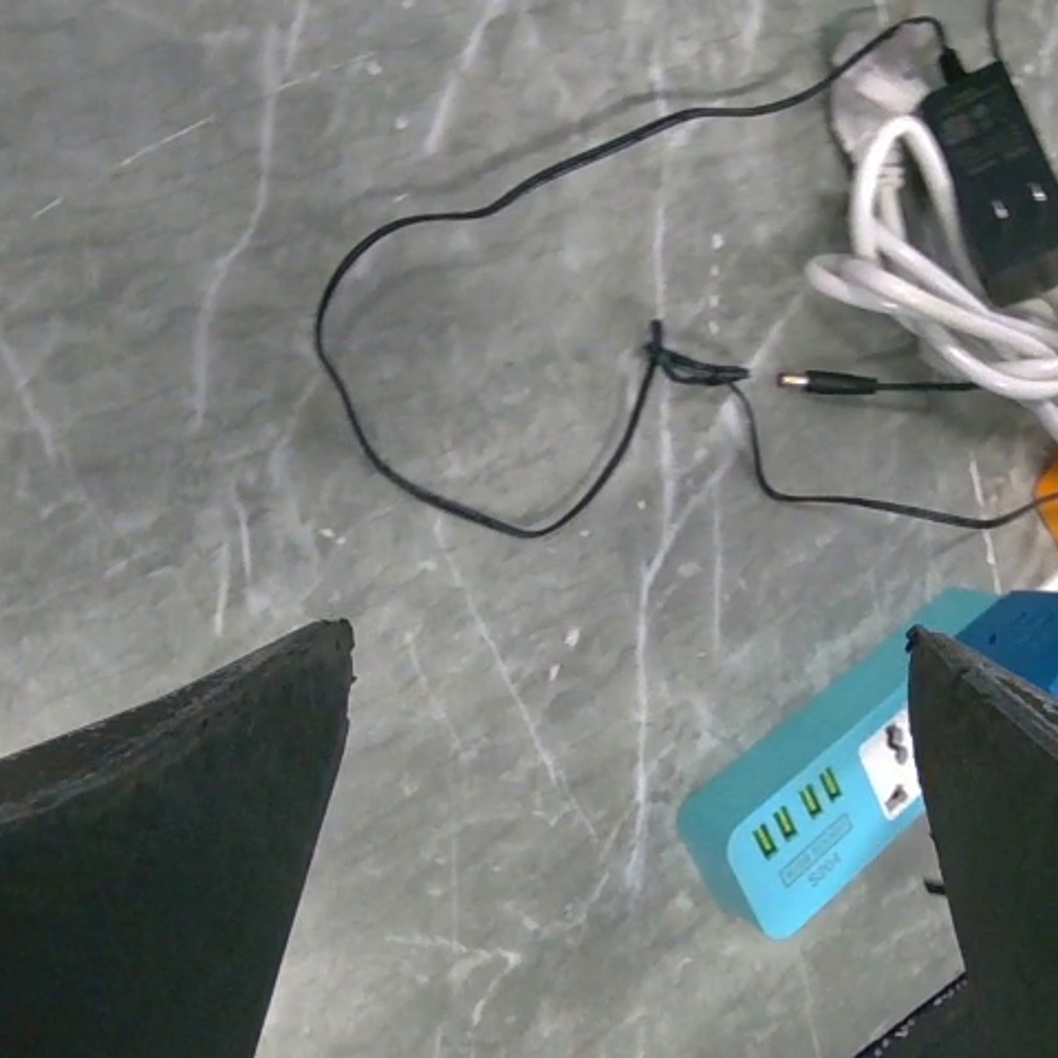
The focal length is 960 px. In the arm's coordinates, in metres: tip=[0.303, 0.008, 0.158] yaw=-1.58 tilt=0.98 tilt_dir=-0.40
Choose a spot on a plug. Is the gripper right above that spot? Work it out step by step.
Plug: at (1015, 208)
Spot straight below the gripper: (395, 588)
Gap right in the image ~ 0.197 m
Gap up in the image ~ 0.130 m
Image right, in the arm's axes = (cos(yaw), sin(yaw)) = (cos(-1.58), sin(-1.58)) = (-0.009, -1.000)
Image up, in the arm's axes = (-sin(yaw), cos(yaw)) = (1.000, -0.009)
Move = gap right * image right + gap up * image up = 0.197 * (-0.009, -1.000) + 0.130 * (1.000, -0.009) = (0.128, -0.198) m
New position = tip + move = (0.303, 0.008) + (0.128, -0.198) = (0.431, -0.190) m
Distance to move = sqrt(0.128**2 + (-0.198)**2) = 0.236 m
Lined up (within 0.02 m)? 0.236 >= 0.02, so no
